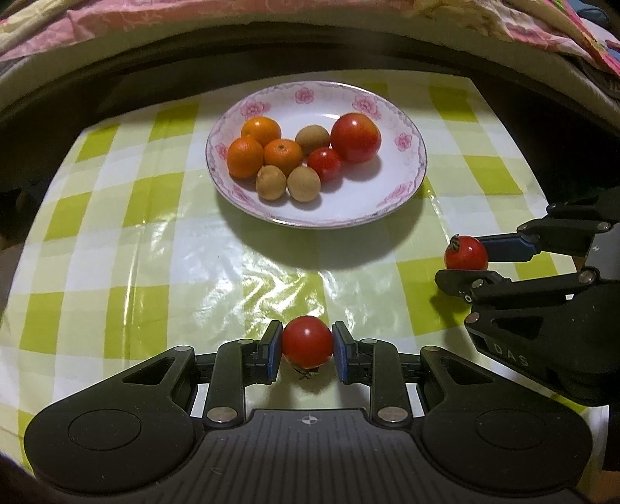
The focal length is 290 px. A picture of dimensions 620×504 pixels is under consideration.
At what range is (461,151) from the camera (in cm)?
26.0

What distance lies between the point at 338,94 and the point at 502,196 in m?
0.194

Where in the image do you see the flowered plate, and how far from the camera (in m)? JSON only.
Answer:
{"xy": [388, 201], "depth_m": 0.199}

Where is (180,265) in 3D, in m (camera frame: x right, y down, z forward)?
(-0.096, 0.003, 0.200)

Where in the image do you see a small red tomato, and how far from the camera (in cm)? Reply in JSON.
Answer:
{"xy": [306, 342], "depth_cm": 13.6}

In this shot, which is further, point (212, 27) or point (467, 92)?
point (467, 92)

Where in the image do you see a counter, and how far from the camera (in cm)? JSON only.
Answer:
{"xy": [96, 271], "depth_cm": 19.2}

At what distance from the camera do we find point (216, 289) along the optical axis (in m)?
0.194

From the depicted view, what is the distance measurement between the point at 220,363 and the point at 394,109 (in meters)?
0.254

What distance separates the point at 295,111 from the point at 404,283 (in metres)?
0.195

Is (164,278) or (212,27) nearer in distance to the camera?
(164,278)

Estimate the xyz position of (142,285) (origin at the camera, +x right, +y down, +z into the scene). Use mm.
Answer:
(-126, 18, 191)

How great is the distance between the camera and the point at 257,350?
0.111 meters

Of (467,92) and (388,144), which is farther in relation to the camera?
(467,92)

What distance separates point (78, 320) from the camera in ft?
0.566

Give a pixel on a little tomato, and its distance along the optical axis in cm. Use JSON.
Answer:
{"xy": [324, 163], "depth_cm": 21.2}

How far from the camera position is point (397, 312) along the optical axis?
19.0cm

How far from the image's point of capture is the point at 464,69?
10.70 inches

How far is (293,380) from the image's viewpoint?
0.553ft

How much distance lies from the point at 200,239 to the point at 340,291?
112 mm

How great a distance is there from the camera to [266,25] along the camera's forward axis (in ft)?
0.780
